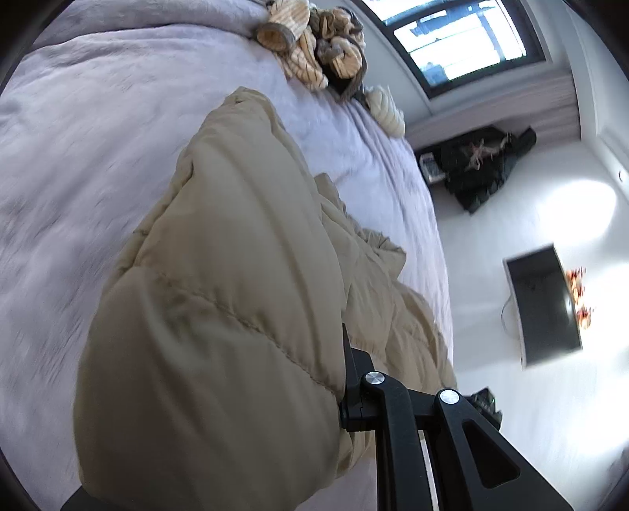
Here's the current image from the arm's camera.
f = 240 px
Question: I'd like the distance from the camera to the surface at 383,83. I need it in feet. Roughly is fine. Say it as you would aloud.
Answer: Four feet

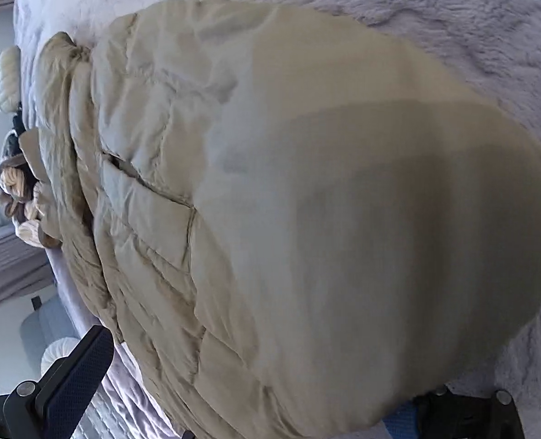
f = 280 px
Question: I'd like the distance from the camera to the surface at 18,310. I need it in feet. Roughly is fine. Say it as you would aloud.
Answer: Five feet

